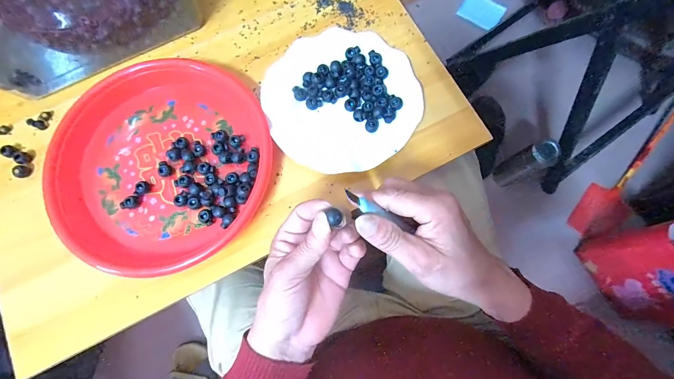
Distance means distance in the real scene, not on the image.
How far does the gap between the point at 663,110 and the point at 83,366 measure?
1.56 m

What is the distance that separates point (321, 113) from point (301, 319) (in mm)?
239

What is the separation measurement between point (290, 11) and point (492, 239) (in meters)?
0.42

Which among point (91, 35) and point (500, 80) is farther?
point (500, 80)

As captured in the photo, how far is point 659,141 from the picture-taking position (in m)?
0.79

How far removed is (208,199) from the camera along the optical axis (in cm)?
34.3

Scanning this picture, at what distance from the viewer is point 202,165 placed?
0.35m

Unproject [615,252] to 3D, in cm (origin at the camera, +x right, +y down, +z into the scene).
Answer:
(66.8, 15.2, 72.5)

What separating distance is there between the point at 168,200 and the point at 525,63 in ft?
3.10

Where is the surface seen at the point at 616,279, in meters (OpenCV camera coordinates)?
(0.670, 0.215, 0.724)

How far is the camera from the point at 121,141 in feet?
1.23

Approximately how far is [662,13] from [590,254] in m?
0.60

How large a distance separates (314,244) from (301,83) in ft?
0.72

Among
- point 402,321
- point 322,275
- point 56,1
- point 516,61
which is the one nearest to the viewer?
point 322,275

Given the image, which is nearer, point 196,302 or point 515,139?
point 196,302

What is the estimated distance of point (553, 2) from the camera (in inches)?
31.09

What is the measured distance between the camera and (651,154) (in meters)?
0.80

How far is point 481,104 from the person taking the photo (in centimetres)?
93.4

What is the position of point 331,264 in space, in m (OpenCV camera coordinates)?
(-0.005, 0.071, 0.287)

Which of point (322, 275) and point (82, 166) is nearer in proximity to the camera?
point (322, 275)

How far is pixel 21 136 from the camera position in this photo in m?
0.39

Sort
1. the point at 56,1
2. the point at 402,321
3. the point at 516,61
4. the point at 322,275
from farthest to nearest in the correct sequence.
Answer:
the point at 516,61 > the point at 56,1 > the point at 402,321 > the point at 322,275

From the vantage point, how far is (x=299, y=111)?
375 mm
